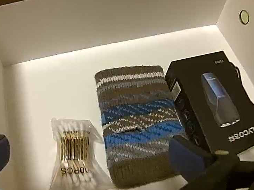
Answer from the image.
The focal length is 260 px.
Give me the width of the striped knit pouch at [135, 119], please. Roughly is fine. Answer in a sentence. The real-world width of the striped knit pouch at [135, 119] is close to 0.08 metres.
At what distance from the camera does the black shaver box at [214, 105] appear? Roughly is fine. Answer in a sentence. Relative to the camera, the black shaver box at [214, 105] sits at a depth of 0.26 metres.
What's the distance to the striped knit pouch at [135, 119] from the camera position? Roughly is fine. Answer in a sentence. The striped knit pouch at [135, 119] sits 0.27 metres from the camera.
